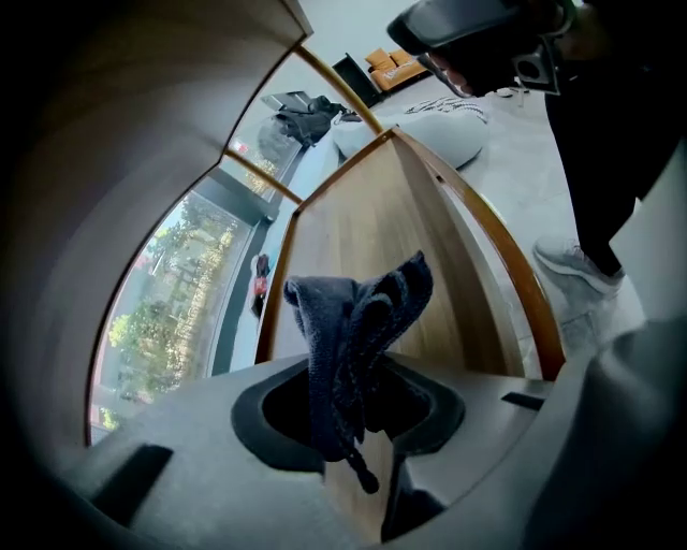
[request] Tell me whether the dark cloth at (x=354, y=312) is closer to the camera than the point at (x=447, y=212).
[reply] yes
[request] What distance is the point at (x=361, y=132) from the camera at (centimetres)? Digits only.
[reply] 58
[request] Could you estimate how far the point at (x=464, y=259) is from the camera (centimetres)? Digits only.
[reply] 12
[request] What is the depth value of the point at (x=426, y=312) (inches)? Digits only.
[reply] 5
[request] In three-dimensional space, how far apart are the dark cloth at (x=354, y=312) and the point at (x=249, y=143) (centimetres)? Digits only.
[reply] 117
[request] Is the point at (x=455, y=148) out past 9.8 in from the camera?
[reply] yes
